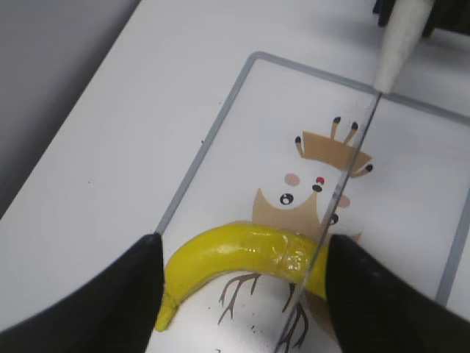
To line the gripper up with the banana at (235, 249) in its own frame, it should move 0.4 cm to the left and 7.3 cm down.
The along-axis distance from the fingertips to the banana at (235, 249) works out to 11.9 cm.
